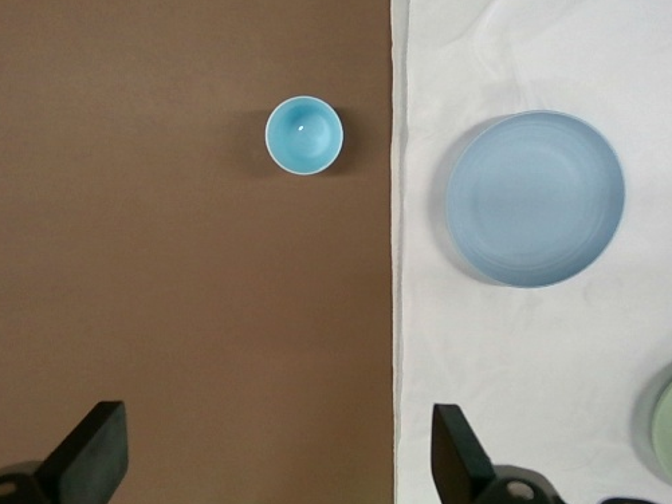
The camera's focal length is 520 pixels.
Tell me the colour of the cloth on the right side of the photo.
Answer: The cloth is white.
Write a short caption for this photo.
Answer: Round dishes rest on a brown surface and a white cloth, with dark gripper fingers at the bottom edge.
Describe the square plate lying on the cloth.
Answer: The plate lying fully in view on the cloth is not square but round, with a plain blue surface.
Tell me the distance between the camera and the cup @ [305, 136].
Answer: 22.8 inches
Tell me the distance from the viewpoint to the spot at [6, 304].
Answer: 24.5 inches
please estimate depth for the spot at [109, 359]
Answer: 25.2 inches
